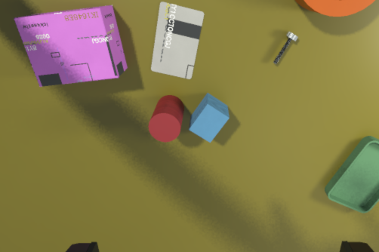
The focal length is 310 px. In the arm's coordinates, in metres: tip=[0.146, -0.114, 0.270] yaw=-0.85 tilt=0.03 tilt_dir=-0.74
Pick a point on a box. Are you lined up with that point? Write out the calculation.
Box: pixel (73, 45)
Going straight down, the gripper lands at: (212, 66)
Gap right in the picture: about -0.153 m
Gap up in the picture: about 0.036 m
Picture right, in the arm's axes = (cos(yaw), sin(yaw)) = (cos(-0.85), sin(-0.85)) = (0.660, -0.751)
Picture up, in the arm's axes = (-sin(yaw), cos(yaw)) = (0.751, 0.660)
Move = gap right * picture right + gap up * picture up = -0.153 * (0.660, -0.751) + 0.036 * (0.751, 0.660) = (-0.074, 0.139) m
Target = tip + move = (0.146, -0.114) + (-0.074, 0.139) = (0.072, 0.025) m
Length of the move = sqrt((-0.074)^2 + 0.139^2) = 0.157 m
Lined up (within 0.02 m)? 0.157 >= 0.02, so no
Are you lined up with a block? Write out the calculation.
Block: pixel (208, 118)
Going straight down, the gripper lands at: (212, 66)
Gap right in the picture: about -0.005 m
Gap up in the picture: about -0.056 m
Picture right, in the arm's axes = (cos(yaw), sin(yaw)) = (cos(-0.85), sin(-0.85)) = (0.660, -0.751)
Picture up, in the arm's axes = (-sin(yaw), cos(yaw)) = (0.751, 0.660)
Move = gap right * picture right + gap up * picture up = -0.005 * (0.660, -0.751) + (-0.056) * (0.751, 0.660) = (-0.045, -0.033) m
Target = tip + move = (0.146, -0.114) + (-0.045, -0.033) = (0.101, -0.147) m
Length of the move = sqrt((-0.045)^2 + (-0.033)^2) = 0.056 m
Lined up (within 0.02 m)? 0.056 >= 0.02, so no
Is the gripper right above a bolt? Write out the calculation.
Bolt: pixel (285, 46)
Going straight down, the gripper lands at: (212, 66)
Gap right in the picture: about 0.094 m
Gap up in the picture: about 0.027 m
Picture right, in the arm's axes = (cos(yaw), sin(yaw)) = (cos(-0.85), sin(-0.85)) = (0.660, -0.751)
Picture up, in the arm's axes = (-sin(yaw), cos(yaw)) = (0.751, 0.660)
Move = gap right * picture right + gap up * picture up = 0.094 * (0.660, -0.751) + 0.027 * (0.751, 0.660) = (0.082, -0.053) m
Target = tip + move = (0.146, -0.114) + (0.082, -0.053) = (0.228, -0.167) m
Length of the move = sqrt(0.082^2 + (-0.053)^2) = 0.098 m
Lined up (within 0.02 m)? 0.098 >= 0.02, so no
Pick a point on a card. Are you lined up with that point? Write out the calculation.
Card: pixel (176, 40)
Going straight down, the gripper lands at: (212, 66)
Gap right in the picture: about -0.044 m
Gap up in the picture: about 0.033 m
Picture right, in the arm's axes = (cos(yaw), sin(yaw)) = (cos(-0.85), sin(-0.85)) = (0.660, -0.751)
Picture up, in the arm's axes = (-sin(yaw), cos(yaw)) = (0.751, 0.660)
Move = gap right * picture right + gap up * picture up = -0.044 * (0.660, -0.751) + 0.033 * (0.751, 0.660) = (-0.004, 0.055) m
Target = tip + move = (0.146, -0.114) + (-0.004, 0.055) = (0.142, -0.059) m
Length of the move = sqrt((-0.004)^2 + 0.055^2) = 0.055 m
Lined up (within 0.02 m)? 0.055 >= 0.02, so no
